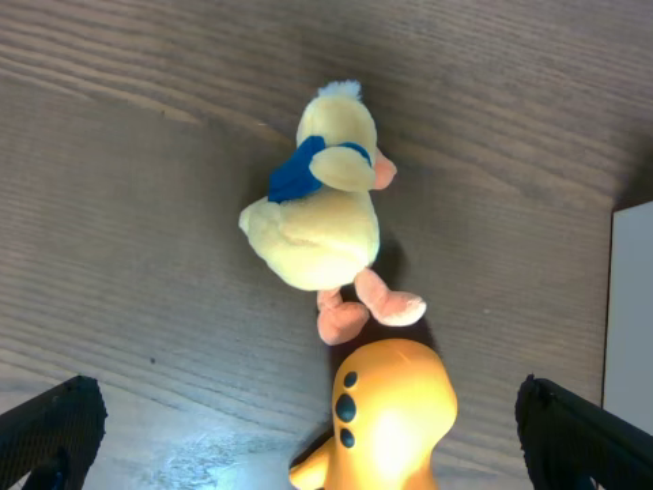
Question: Camera distance of the spot at (625,349) in cm? Answer in JSON.
Answer: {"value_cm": 28}

Question: Does the spot at (287,263) fall at a range of less than 10 centimetres from the camera? Answer in JSON.
Answer: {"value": false}

Question: What is the distance between the camera and the spot at (415,252) in cm? Answer in JSON.
Answer: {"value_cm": 29}

Question: Tell me the distance from the viewpoint to the spot at (468,417). Answer in cm. Answer in JSON.
Answer: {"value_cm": 28}

Question: Between the spot at (465,463) and the spot at (625,349), what's the distance in cm? Answer in JSON.
Answer: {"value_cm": 12}

Question: Checking: how far is the spot at (465,463) from my camera right now in cm? Answer in JSON.
Answer: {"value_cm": 28}

Question: Depth of the spot at (423,260) from the viewer in cm? Answer in JSON.
Answer: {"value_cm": 29}

Question: i need the depth for the spot at (221,178)
Answer in cm. Answer in JSON.
Answer: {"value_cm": 29}

